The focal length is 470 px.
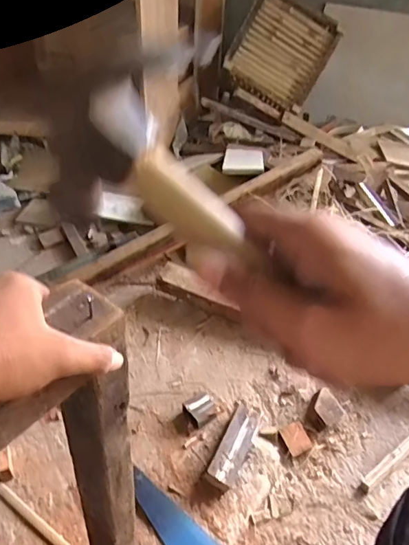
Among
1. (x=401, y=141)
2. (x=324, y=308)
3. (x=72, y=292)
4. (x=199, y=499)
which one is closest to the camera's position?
(x=324, y=308)

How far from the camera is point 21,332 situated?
27.9cm

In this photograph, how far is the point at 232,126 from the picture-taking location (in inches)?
65.33

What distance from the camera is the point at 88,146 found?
1.480 meters

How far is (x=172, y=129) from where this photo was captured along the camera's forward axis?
1.697 m

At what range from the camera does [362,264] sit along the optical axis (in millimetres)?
199

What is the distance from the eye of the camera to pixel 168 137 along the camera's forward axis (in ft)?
5.362

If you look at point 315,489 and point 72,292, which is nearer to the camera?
point 72,292

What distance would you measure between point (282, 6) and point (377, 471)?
149.0 centimetres

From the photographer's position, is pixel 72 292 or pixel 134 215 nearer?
pixel 72 292

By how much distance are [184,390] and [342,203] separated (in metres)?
0.710

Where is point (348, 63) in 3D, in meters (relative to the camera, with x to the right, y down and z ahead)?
(0.561, -0.810, 1.863)

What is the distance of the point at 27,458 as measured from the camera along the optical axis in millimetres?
832

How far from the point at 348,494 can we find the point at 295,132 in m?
1.222

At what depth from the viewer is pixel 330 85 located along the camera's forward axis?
194.3 centimetres

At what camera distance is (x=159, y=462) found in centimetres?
83.8

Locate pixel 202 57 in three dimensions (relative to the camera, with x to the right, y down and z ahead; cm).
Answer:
(-0.8, -87.8, 197.3)

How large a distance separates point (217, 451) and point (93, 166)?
0.975 metres

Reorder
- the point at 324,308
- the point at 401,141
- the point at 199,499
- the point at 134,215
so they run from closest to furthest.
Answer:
the point at 324,308
the point at 199,499
the point at 134,215
the point at 401,141

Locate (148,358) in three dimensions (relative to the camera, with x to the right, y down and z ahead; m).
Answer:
(-0.123, 0.188, 1.026)

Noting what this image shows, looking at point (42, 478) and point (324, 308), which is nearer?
point (324, 308)

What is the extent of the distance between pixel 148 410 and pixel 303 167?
0.802m

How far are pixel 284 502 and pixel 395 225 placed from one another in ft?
2.850
